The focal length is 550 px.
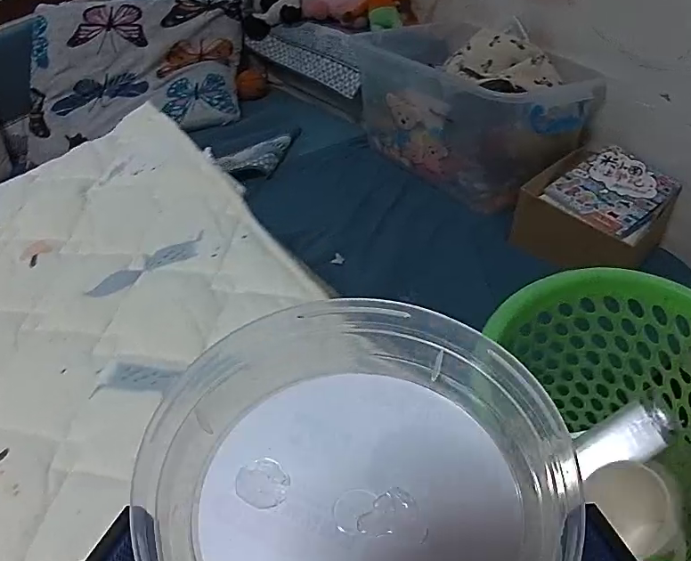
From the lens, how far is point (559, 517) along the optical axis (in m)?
0.101

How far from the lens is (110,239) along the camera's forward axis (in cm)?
39.6

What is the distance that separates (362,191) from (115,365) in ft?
2.529

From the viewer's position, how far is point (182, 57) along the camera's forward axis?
4.434ft

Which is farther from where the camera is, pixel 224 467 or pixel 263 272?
pixel 263 272

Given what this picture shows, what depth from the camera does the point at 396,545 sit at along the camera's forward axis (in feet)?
0.334

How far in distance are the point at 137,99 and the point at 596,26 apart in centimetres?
106.5

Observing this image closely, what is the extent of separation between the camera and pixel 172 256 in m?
0.376

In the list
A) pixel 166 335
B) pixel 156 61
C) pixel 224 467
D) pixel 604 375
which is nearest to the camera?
pixel 224 467

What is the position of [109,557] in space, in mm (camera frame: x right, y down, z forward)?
(-45, 50, 86)

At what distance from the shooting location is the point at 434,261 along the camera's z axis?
85.8 cm

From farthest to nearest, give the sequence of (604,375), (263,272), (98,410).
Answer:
(604,375) > (263,272) > (98,410)

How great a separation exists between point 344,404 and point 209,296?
242 mm

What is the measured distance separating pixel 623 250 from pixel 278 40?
1.103 meters

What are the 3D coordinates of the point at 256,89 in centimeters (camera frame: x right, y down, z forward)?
(-24.5, -53.3, 144.5)

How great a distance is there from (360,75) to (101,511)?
1019 millimetres

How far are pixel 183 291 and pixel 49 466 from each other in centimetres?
14.3

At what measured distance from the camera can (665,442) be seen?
425 millimetres

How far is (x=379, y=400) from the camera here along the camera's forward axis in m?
0.118

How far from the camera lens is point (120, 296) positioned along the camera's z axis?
0.347m

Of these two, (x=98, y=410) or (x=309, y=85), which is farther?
(x=309, y=85)

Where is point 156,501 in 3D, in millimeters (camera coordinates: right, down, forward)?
(-41, 47, 107)

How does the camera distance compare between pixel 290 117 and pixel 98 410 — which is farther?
pixel 290 117
